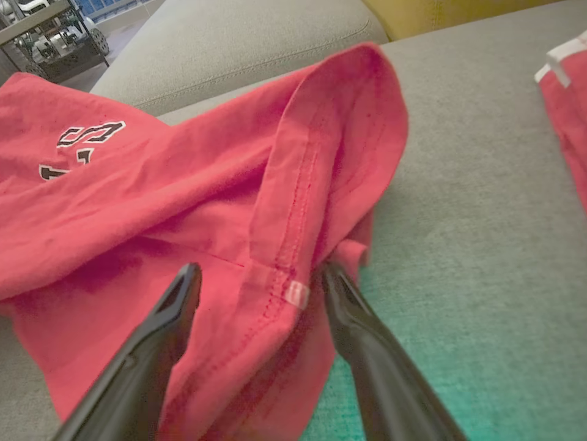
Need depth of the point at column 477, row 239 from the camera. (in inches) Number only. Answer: 4.9
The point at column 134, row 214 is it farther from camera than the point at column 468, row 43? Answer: No
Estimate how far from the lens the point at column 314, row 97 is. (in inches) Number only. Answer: 4.1
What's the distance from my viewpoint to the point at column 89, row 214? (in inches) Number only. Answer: 4.8
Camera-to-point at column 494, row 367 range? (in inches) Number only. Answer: 3.8
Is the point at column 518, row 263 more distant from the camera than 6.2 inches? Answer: No
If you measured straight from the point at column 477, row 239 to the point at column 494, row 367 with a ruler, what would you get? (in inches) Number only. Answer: 1.8
